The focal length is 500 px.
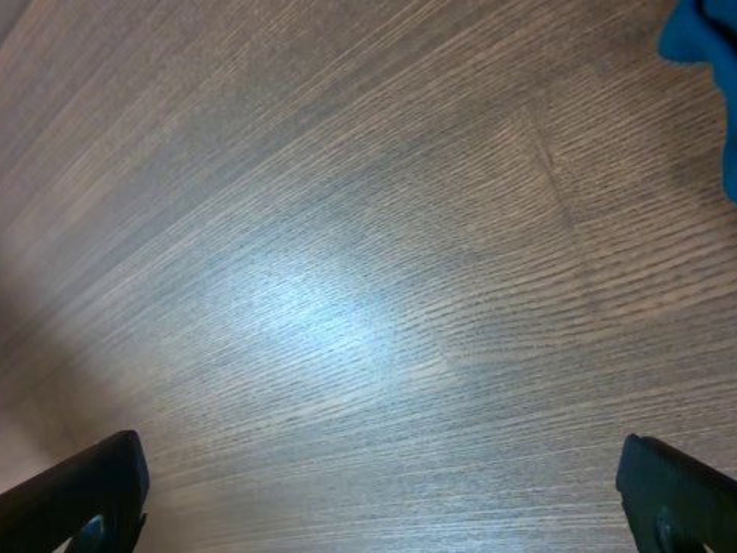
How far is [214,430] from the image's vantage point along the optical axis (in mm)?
334

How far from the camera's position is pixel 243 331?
31.2cm

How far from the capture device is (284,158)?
0.929 ft

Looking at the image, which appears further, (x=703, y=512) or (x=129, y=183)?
(x=129, y=183)

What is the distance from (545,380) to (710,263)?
80 mm

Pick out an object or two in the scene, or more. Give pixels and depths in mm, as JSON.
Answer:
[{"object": "wooden table", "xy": [367, 292], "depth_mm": 262}]

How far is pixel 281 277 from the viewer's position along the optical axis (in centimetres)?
29.2

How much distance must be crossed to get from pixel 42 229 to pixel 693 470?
483 millimetres

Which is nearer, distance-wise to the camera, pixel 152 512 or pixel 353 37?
pixel 353 37

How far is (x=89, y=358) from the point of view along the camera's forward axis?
406 millimetres

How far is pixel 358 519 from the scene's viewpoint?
0.910 feet

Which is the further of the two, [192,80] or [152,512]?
[152,512]

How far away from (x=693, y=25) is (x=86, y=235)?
0.41 meters

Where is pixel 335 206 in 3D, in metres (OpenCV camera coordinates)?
(-0.017, -0.037, 0.268)

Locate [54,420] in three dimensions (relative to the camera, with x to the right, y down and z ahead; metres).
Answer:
(-0.272, 0.125, 0.443)

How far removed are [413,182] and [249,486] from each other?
219 mm

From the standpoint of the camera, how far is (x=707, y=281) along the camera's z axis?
181mm

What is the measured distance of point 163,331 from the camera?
35.4 cm
